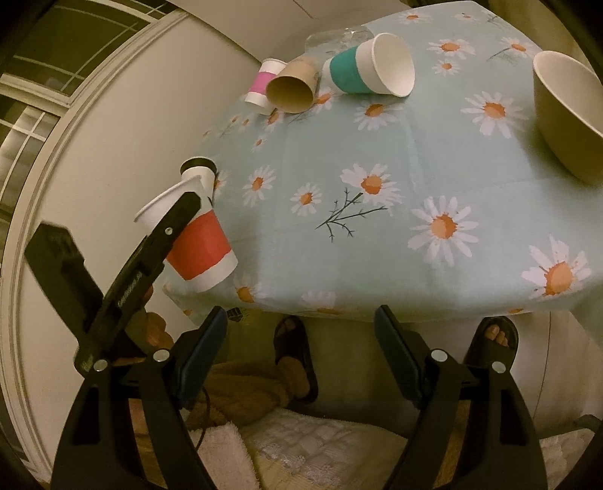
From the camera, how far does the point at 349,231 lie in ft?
0.649

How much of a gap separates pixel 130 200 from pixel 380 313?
88.8 centimetres

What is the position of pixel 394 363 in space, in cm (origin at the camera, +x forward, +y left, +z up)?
(8.5, -4.1, -4.8)

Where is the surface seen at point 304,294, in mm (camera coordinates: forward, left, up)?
(212, -5, -40)

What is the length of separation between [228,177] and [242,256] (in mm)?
172

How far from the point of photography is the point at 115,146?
60.2 centimetres

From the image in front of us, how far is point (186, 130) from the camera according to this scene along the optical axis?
84.9 cm

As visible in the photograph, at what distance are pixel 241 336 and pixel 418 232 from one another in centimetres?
81.8

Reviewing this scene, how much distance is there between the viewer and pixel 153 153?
73.4 cm

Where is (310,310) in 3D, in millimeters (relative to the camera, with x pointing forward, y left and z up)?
(222, -12, -59)

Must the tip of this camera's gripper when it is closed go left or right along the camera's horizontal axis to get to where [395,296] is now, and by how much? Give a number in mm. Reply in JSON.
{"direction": "right", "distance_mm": 70}

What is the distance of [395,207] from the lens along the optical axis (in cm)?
17.4

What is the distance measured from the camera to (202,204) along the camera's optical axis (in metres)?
0.182

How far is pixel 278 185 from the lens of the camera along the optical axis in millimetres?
281

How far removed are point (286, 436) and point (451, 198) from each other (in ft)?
1.552

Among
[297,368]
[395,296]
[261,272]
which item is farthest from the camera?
[297,368]

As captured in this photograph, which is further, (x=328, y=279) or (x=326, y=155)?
(x=326, y=155)

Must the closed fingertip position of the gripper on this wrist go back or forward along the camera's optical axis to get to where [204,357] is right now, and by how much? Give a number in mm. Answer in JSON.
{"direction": "back", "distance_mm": 46}

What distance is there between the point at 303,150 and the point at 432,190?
6.62 inches

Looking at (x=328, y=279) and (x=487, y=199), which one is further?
(x=328, y=279)

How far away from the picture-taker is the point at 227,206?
0.352 metres

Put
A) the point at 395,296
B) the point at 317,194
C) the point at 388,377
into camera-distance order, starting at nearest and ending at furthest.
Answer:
the point at 395,296
the point at 317,194
the point at 388,377

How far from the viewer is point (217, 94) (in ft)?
3.214

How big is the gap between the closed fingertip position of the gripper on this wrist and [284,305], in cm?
11.0

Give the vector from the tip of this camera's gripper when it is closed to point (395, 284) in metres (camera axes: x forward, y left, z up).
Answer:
(0.030, -0.070, 0.012)

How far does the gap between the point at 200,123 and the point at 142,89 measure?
353mm

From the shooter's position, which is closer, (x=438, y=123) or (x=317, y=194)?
(x=438, y=123)
